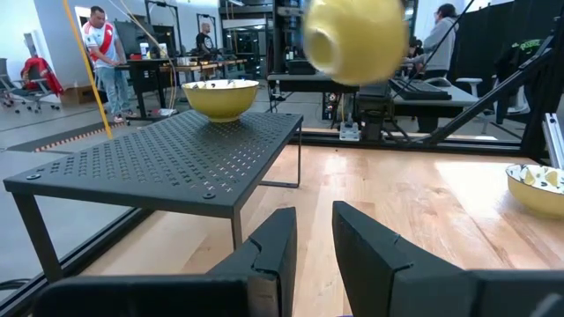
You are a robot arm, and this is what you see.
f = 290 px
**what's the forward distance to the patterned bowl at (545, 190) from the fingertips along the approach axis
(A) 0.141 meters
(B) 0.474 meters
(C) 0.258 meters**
(C) 0.258 meters

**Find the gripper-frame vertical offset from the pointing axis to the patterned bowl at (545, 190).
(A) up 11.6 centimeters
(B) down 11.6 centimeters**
(B) down 11.6 centimeters

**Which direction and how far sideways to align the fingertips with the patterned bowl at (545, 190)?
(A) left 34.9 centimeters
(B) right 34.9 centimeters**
(B) right 34.9 centimeters

